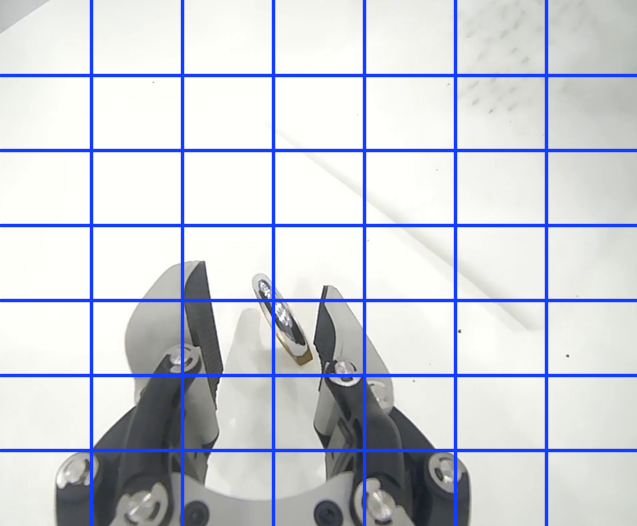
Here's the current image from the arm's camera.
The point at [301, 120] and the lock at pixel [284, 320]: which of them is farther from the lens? The point at [301, 120].
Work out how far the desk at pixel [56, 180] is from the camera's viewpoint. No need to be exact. Roughly 20 cm.
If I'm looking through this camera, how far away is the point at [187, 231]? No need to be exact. Roughly 19 cm.
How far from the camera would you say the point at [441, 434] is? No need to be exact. Roughly 16 cm.
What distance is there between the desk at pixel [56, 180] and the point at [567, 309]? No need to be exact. Roughly 32 cm.
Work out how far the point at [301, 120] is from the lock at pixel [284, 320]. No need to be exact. Roughly 15 cm.
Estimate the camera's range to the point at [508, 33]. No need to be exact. Roughly 24 cm.
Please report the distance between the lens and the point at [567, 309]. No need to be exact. Roughly 18 cm.
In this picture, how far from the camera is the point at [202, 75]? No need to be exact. Roughly 22 cm.
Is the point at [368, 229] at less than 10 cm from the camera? No.
